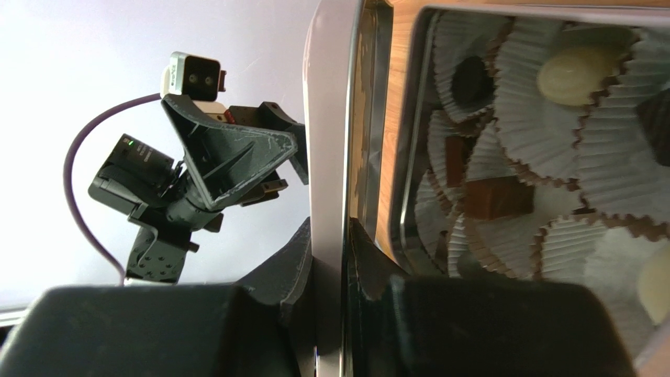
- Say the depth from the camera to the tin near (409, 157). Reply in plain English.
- The distance between the lens and the tin near (409, 157) is 27.1 cm.
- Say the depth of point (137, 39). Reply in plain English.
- The distance between the lens and point (137, 39) is 59.3 cm.
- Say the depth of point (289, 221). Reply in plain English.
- The distance between the lens and point (289, 221) is 80.2 cm.
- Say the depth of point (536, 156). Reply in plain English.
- The distance between the lens and point (536, 156) is 18.5 cm.
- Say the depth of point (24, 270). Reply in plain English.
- The distance between the lens and point (24, 270) is 74.5 cm.
